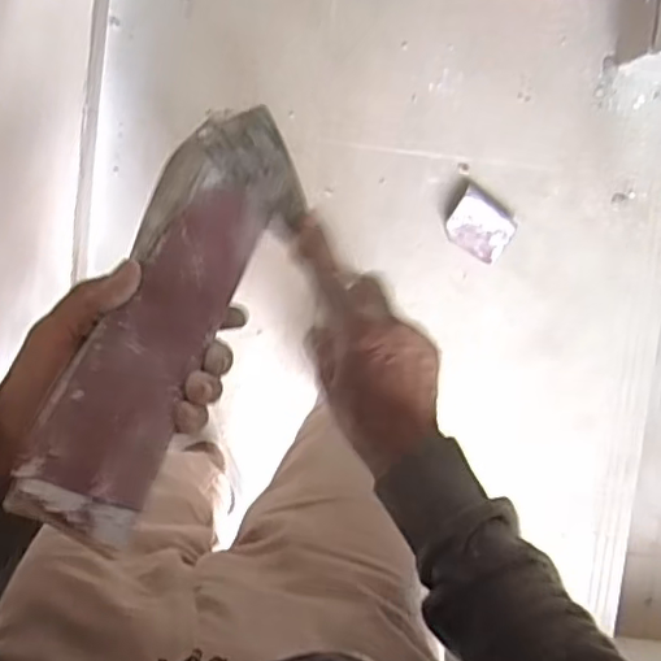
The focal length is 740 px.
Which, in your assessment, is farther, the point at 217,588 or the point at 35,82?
the point at 35,82

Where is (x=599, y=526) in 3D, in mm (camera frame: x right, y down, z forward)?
(446, 326, 1265)

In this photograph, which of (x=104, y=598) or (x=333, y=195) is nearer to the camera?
(x=104, y=598)

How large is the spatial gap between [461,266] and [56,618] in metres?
0.931

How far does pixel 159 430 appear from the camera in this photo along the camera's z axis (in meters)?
0.372

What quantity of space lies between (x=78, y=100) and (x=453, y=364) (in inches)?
28.04

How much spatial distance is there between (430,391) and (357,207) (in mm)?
713

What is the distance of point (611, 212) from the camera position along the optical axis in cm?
121.0

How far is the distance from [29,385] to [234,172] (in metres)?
0.190

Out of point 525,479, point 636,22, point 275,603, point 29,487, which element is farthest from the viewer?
point 525,479

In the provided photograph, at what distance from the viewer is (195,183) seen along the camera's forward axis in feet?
1.475

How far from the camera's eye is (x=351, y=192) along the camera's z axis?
3.806ft

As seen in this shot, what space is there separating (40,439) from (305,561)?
8.13 inches

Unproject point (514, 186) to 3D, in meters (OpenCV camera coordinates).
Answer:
(0.294, -0.232, 1.200)

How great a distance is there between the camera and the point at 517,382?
1.260 metres

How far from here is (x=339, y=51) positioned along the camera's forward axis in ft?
3.736

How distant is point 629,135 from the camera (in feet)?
3.922

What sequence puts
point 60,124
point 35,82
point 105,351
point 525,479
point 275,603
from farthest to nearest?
1. point 525,479
2. point 60,124
3. point 35,82
4. point 275,603
5. point 105,351

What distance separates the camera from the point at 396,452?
45.5 centimetres

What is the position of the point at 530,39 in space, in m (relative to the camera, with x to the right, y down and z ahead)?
(0.311, -0.456, 1.169)

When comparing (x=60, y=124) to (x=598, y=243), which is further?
(x=598, y=243)

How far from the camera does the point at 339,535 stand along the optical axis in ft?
1.668

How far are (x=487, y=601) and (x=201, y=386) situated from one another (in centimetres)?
19.7
